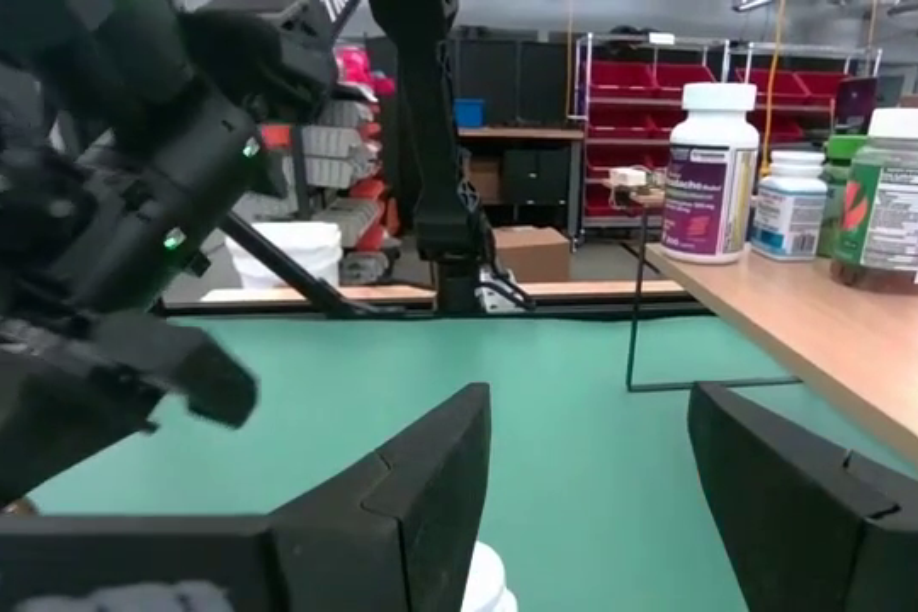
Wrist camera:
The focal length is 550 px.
**Say how the jaws should travel, in their own frame, to arrive at the white bottle located at x=713, y=138. Use a full sentence.**
The move that takes the tool tip to the white bottle located at x=713, y=138, in its own frame, is 115 millimeters right, 32 millimeters up and 312 millimeters forward.

